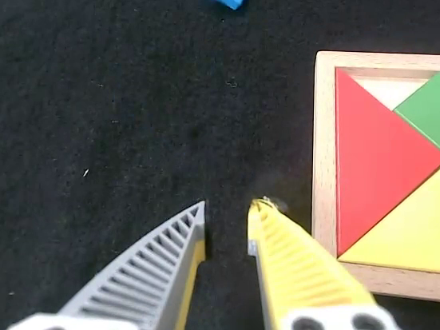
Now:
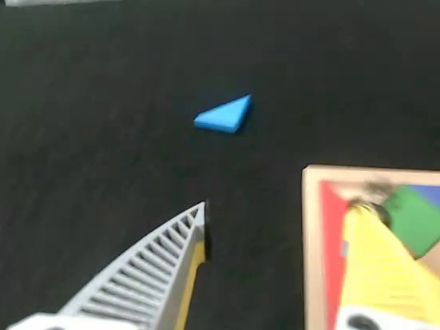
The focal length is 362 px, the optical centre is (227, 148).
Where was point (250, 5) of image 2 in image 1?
out of view
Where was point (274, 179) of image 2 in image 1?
[279, 68]
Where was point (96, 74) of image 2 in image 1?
out of view
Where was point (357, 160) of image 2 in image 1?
[383, 44]
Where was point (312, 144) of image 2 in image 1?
[328, 25]
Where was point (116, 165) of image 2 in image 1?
[84, 53]
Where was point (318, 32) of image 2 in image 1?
out of view
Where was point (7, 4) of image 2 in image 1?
out of view
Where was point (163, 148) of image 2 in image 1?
[141, 32]
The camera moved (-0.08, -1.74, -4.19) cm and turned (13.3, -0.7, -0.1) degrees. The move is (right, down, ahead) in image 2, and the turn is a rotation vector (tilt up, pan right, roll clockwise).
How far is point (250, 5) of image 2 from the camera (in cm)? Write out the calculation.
In image 1: out of view, so can't triangulate
Depth by eye ~ 37.6 cm
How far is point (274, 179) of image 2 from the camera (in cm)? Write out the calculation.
In image 1: (279, 68)
Lens distortion: small
With the camera's turn undone = (279, 68) rotated by (-13.3, 0.7, 0.1) degrees = (282, 153)
Disparity in y = 153 - 179 = -26 px
Pixels from centre = 153 - 148 = 5 px
Depth = (focal length * move down - pixels from centre * move ahead) / disparity = (362 * (-1.74) - 5 * (-4.19)) / (-26) = (-629.88 - (-20.95)) / (-26) = -608.93 / (-26) = 23.4 cm
